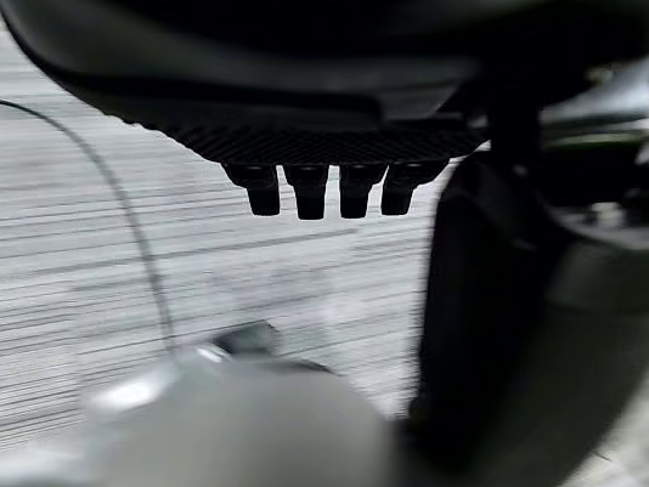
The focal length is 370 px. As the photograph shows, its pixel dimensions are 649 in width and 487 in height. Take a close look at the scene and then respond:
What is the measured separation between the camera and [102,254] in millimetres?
587

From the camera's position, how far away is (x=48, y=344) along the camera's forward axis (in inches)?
21.57

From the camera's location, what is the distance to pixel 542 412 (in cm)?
6.3

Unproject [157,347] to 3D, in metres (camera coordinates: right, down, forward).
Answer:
(-0.262, 0.165, 0.574)

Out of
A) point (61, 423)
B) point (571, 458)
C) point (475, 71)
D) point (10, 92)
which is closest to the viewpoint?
point (475, 71)

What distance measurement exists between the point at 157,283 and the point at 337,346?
1.033 feet

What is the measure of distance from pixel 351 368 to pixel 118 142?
55.1cm

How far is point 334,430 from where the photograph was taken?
10.1 centimetres

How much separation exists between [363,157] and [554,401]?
0.05m

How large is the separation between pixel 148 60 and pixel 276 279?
59.9 centimetres

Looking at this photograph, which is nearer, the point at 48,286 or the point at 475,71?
the point at 475,71

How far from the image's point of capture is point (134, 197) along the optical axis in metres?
0.62

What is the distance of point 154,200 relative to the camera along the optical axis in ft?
2.04

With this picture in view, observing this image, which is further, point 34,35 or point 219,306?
point 219,306

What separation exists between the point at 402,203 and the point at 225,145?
0.351ft

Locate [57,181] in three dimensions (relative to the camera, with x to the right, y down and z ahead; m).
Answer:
(-0.425, -0.098, 0.597)

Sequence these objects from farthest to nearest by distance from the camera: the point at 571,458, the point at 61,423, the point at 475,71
the point at 61,423
the point at 571,458
the point at 475,71

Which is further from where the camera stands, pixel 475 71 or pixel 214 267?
pixel 214 267

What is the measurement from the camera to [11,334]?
541 mm

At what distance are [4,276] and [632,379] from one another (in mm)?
726

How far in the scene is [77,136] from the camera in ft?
2.03

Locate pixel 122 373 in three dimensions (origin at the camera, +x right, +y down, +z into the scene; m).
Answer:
(-0.310, 0.200, 0.559)

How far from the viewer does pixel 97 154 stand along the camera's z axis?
2.033ft
